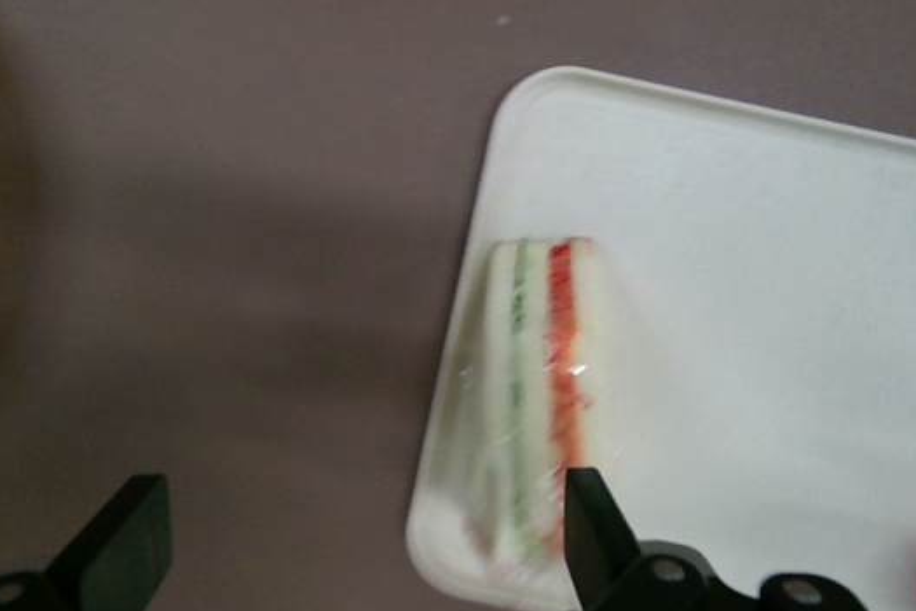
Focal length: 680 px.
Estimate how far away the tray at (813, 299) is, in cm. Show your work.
True span ≈ 22.3 cm
Edges: (706, 554), (798, 115)
Apparent span = √((798 - 706)² + (554 - 115)²) = 449 px
Distance = focal length × true span / apparent span = 680 × 22.3 / 449 = 33.8 cm
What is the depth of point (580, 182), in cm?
32.7
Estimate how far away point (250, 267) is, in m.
0.341
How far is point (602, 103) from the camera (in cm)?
32.2
